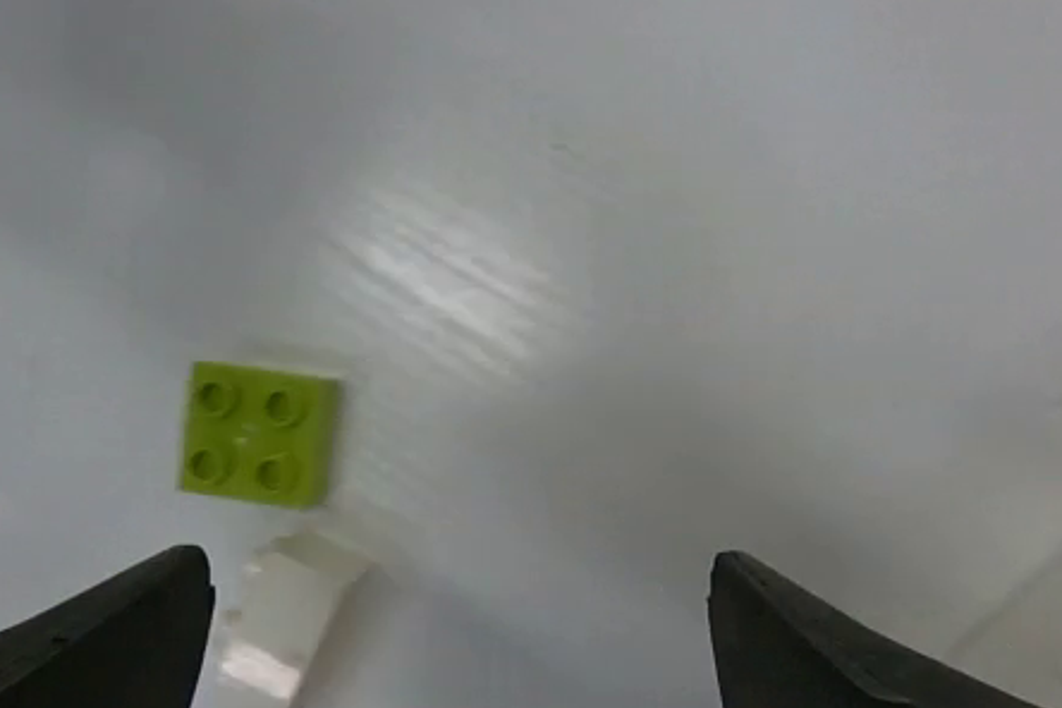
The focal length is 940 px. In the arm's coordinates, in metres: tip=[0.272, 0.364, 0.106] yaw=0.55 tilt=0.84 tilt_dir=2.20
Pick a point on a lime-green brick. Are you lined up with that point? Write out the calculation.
Lime-green brick: pixel (257, 422)
Going straight down, the gripper lands at: (502, 514)
Gap right in the image ≈ -0.057 m
Gap up in the image ≈ 0.024 m
Image right, in the arm's axes = (cos(yaw), sin(yaw)) = (cos(0.55), sin(0.55)) = (0.853, 0.523)
Image up, in the arm's axes = (-sin(yaw), cos(yaw)) = (-0.523, 0.853)
Move = gap right × image right + gap up × image up = -0.057 × (0.853, 0.523) + 0.024 × (-0.523, 0.853) = (-0.061, -0.009) m
New position = tip + move = (0.272, 0.364) + (-0.061, -0.009) = (0.211, 0.355) m
Length of the move = √((-0.061)² + (-0.009)²) = 0.062 m
Lined up (within 0.02 m)? 0.062 ≥ 0.02, so no
